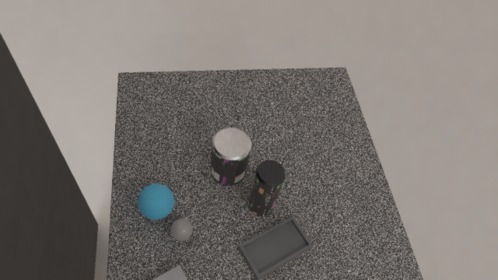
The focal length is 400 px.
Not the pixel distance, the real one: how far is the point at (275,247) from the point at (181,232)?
about 176 millimetres
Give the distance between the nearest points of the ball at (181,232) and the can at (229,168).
about 105 millimetres
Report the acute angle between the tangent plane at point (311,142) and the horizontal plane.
about 0°
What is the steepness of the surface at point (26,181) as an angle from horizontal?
about 90°
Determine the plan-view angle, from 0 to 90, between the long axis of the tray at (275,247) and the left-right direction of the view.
about 31°
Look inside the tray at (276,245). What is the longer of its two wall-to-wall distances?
about 111 millimetres
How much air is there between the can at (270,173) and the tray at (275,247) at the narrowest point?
about 28 millimetres
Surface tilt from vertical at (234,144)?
about 90°
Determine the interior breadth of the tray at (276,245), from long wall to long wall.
about 57 millimetres
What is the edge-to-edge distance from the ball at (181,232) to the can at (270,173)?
about 118 millimetres
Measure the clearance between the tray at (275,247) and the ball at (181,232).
about 89 millimetres
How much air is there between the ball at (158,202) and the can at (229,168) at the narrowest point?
about 92 millimetres
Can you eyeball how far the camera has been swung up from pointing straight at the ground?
about 35°
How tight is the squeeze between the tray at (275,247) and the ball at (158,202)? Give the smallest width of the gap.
about 140 millimetres
